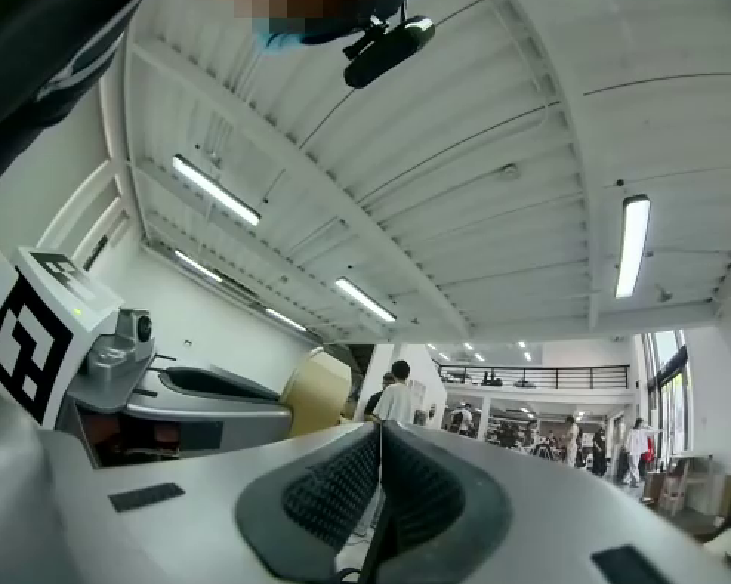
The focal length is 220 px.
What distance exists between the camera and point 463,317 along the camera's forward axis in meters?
3.573

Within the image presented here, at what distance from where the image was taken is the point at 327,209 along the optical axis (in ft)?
8.351

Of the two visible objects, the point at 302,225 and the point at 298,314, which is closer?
the point at 302,225

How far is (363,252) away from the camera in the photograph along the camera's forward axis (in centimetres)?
301.8

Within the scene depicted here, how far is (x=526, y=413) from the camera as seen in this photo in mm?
5498

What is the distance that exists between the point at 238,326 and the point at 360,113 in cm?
579.0

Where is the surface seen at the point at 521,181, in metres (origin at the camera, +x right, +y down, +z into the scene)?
(1.268, -0.945, 1.506)

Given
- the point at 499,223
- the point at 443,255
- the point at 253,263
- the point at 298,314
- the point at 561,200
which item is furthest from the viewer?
the point at 298,314

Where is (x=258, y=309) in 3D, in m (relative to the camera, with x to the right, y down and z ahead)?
(-2.994, 0.463, 5.889)

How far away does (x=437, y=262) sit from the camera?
106.47 inches

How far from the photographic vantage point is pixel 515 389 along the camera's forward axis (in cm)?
579.1

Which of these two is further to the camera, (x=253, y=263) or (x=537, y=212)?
(x=253, y=263)

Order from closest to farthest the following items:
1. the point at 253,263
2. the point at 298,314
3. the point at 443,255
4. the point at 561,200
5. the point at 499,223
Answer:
1. the point at 561,200
2. the point at 499,223
3. the point at 443,255
4. the point at 253,263
5. the point at 298,314

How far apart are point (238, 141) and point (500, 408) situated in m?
8.865

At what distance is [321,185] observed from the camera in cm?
212.7

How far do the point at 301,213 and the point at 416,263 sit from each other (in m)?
1.621

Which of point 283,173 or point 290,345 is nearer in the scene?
point 283,173

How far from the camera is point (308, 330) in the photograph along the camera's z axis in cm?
609.5

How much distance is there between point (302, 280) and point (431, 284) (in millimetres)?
2337

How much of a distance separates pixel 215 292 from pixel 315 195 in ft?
15.946

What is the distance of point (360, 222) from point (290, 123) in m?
1.188

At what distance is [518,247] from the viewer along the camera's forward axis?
6.726 ft

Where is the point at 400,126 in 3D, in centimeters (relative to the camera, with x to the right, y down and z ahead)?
(25.5, -130.7, 153.0)
